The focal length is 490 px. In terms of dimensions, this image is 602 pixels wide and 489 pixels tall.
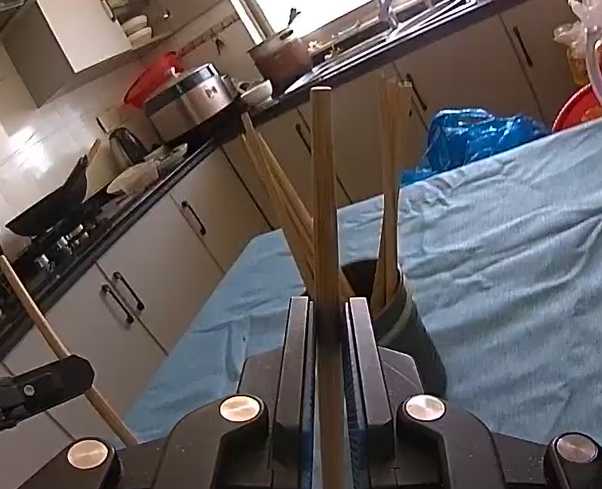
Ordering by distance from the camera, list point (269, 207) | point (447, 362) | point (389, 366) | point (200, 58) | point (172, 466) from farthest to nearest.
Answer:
point (200, 58), point (269, 207), point (447, 362), point (389, 366), point (172, 466)

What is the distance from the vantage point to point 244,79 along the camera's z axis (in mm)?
2155

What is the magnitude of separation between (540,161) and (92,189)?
1.741 metres

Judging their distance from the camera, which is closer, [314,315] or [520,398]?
[314,315]

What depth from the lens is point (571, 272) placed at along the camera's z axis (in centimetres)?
35.9

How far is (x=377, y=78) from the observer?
1.478 meters

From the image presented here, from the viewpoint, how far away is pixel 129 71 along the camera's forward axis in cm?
219.6

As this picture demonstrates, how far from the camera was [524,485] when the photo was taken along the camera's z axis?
0.066 m

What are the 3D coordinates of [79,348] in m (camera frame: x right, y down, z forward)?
(-0.543, 0.268, 1.108)

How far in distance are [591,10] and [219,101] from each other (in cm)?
130.6

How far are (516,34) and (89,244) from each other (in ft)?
4.467

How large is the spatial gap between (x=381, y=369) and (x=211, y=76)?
1831 mm

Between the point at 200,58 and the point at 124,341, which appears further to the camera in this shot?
the point at 200,58

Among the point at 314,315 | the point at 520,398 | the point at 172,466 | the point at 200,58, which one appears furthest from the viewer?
the point at 200,58

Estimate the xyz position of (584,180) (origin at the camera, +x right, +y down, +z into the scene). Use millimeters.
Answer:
(294, -60, 447)

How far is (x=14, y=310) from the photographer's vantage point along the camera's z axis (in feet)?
3.416

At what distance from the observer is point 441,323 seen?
403 millimetres

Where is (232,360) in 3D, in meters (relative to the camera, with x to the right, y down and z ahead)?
(-0.074, 0.127, 0.523)

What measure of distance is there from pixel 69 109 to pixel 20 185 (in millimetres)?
455

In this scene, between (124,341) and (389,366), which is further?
(124,341)

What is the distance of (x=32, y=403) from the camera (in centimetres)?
19.2

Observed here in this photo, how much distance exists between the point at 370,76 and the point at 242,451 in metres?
1.527

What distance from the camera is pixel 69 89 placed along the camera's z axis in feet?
5.947
